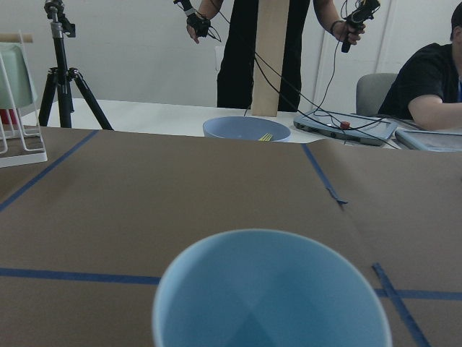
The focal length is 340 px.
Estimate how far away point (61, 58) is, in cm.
73.7
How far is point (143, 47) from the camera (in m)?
2.299
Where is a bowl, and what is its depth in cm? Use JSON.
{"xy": [234, 126], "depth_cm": 81.2}
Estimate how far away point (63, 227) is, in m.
0.353
